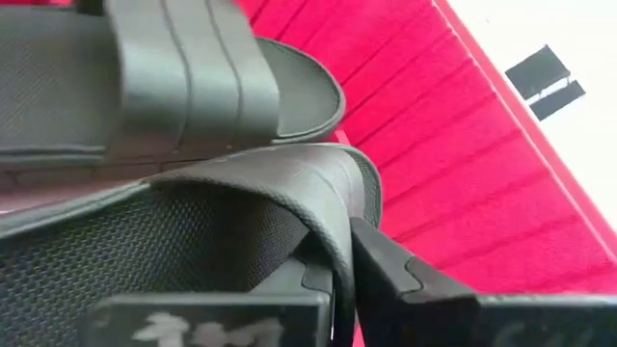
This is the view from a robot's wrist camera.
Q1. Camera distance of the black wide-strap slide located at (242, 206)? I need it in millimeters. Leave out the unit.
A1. 120

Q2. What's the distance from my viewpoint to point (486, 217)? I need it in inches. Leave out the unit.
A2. 8.9

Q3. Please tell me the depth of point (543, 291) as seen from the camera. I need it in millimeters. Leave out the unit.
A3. 205

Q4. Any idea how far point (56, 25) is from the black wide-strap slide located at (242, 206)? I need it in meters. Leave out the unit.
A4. 0.130

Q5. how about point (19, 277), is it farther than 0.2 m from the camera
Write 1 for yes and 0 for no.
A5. 0

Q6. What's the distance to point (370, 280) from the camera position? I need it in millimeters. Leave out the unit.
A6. 76

